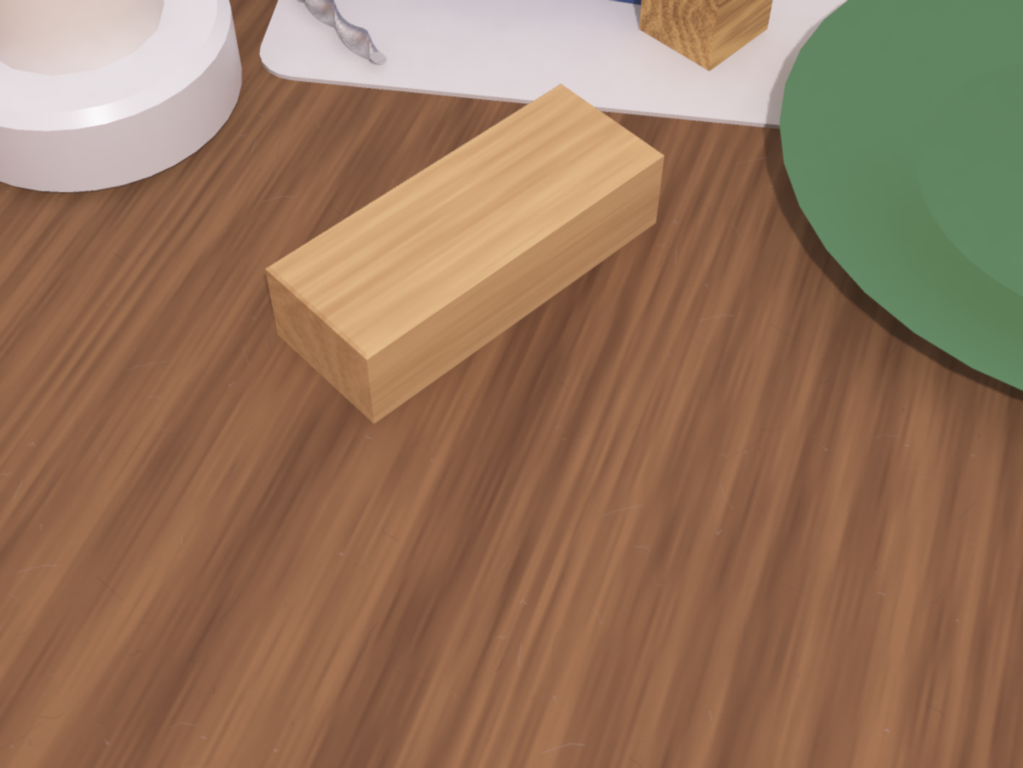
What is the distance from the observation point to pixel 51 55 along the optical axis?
1.495ft

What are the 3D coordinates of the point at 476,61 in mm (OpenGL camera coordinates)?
(-13, 118, -519)

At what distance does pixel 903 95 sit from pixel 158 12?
0.258m

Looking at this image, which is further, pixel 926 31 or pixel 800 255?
pixel 926 31

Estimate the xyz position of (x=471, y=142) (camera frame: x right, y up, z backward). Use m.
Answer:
(-0.013, 0.076, -0.448)

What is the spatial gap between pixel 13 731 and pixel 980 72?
387 mm

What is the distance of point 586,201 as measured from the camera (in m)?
0.432

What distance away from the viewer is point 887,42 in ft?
1.664

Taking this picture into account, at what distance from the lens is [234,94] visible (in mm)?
496

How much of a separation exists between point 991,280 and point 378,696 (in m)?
0.233

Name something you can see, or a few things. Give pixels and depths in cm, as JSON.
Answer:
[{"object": "block", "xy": [464, 249], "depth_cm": 42.0}]

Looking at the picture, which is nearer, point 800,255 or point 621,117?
point 800,255

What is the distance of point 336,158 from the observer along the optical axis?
0.490m

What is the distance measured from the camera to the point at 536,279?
17.17 inches

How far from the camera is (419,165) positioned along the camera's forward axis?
1.600ft

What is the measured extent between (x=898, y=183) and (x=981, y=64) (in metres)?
0.075

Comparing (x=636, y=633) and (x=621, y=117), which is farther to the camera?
(x=621, y=117)

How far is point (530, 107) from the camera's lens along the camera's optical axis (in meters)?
0.458
